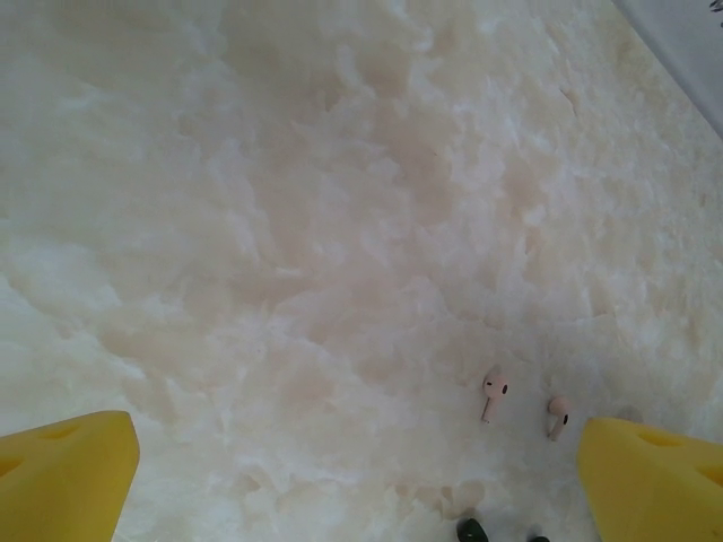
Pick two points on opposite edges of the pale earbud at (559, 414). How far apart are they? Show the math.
Real size ~ 2.9 cm
Opposite edges: (559, 396), (559, 436)
Size in pixels = 436 - 396 = 40 px
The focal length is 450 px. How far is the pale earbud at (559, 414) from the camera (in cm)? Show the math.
Distance = focal length * real size / size in pixels = 450 * 2.9 / 40 = 32.6 cm
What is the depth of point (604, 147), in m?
0.373
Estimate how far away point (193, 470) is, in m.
0.207
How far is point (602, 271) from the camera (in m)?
0.369
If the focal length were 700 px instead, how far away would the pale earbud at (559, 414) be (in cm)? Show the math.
Distance = focal length * real size / size in pixels = 700 * 2.9 / 40 = 50.8 cm
